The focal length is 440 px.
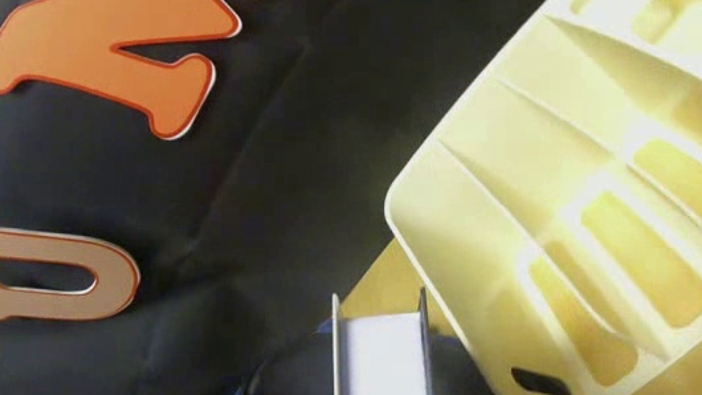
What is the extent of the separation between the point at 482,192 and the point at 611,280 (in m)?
0.148

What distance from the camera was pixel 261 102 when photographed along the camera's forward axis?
0.491 metres

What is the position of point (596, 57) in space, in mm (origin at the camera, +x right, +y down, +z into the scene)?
(208, -154, 313)

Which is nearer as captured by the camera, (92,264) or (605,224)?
(605,224)

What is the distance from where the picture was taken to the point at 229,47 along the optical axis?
0.442 m

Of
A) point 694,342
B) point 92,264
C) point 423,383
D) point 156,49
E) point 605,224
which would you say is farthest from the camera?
point 92,264

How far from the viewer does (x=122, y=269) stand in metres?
0.548

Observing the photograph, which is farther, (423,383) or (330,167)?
(330,167)

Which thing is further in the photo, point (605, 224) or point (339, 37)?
point (339, 37)

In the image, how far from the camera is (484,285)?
1.274 ft

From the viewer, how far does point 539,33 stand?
12.11 inches

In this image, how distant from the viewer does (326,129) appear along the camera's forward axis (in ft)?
1.758

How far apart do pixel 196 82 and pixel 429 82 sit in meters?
0.285

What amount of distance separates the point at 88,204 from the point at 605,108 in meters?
0.602

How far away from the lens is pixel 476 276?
0.383 m

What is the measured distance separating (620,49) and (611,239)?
0.646ft

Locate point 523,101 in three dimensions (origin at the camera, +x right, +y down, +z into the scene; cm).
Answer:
(14.3, -10.0, 33.5)

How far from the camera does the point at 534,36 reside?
0.309 m

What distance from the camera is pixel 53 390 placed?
0.562 meters

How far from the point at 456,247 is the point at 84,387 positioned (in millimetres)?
698

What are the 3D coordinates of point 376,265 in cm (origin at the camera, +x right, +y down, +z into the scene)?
(4.2, 12.5, 67.8)

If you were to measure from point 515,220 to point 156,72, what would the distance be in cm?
42.4

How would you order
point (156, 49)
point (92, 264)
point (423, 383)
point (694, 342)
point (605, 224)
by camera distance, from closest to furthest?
point (423, 383) → point (694, 342) → point (605, 224) → point (156, 49) → point (92, 264)
